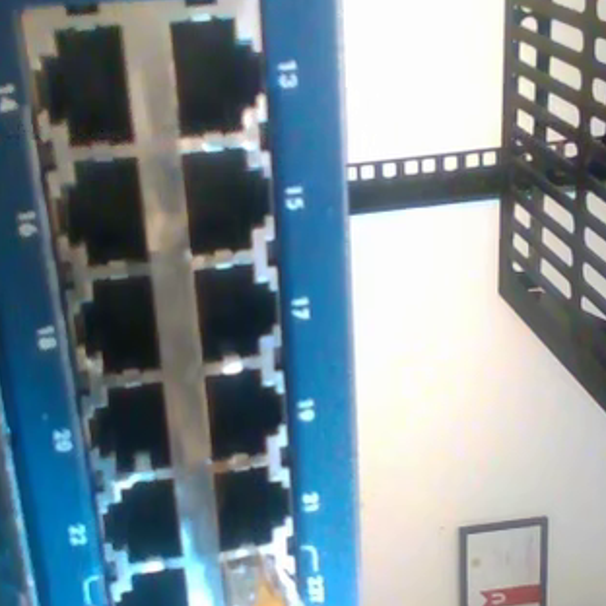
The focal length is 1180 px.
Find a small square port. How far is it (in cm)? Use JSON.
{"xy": [228, 193], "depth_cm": 14.0}
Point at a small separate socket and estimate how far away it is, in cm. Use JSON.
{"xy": [140, 527], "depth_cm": 15.9}
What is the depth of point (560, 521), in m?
2.73
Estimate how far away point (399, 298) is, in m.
2.47
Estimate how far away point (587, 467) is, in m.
2.68
